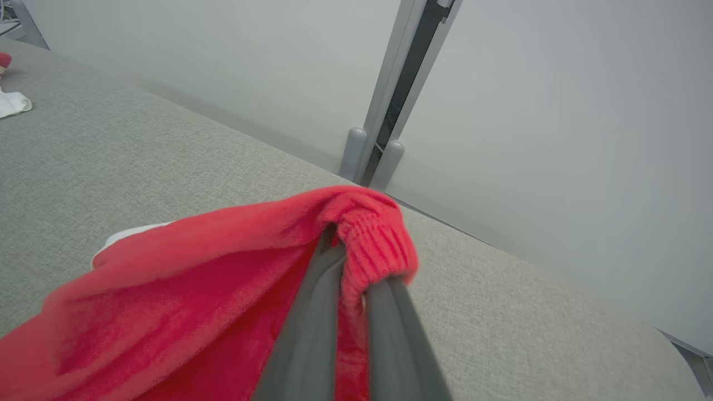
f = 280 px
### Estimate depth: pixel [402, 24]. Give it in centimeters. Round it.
40

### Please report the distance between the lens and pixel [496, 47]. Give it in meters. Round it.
0.38

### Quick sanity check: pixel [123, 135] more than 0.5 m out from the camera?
no

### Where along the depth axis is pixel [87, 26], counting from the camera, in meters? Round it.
0.54

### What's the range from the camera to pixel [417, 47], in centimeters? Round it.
42

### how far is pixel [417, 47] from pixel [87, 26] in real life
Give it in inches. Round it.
27

